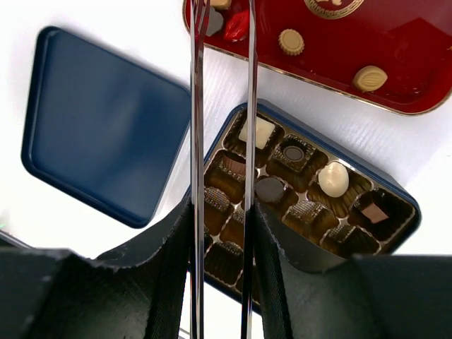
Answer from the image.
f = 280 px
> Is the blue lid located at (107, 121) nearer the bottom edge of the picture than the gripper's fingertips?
No.
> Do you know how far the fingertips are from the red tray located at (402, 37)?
Approximately 8.6 inches.
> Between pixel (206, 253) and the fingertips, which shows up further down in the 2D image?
Pixel (206, 253).
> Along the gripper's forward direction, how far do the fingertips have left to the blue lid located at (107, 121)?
Approximately 6.3 inches.
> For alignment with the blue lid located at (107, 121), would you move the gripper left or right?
Left.
